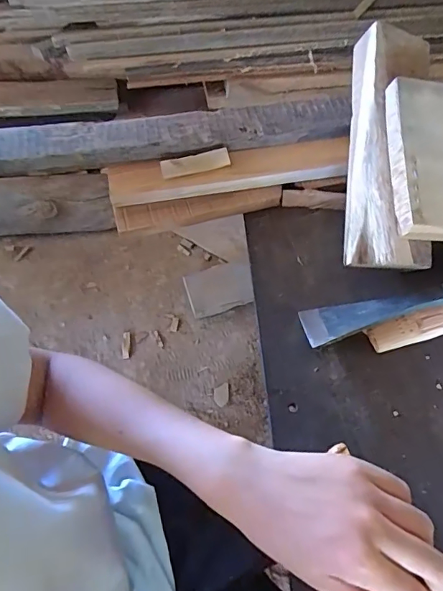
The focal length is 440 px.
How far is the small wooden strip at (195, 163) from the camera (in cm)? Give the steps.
Endpoints: (160, 171), (229, 156)
Physical size ≈ 7.1 cm
Apparent size = √((229 - 160)² + (171 - 156)²) = 71 px
Distance from the camera = focal length × physical size / apparent size = 440 × 7.1 / 71 = 44.0 cm
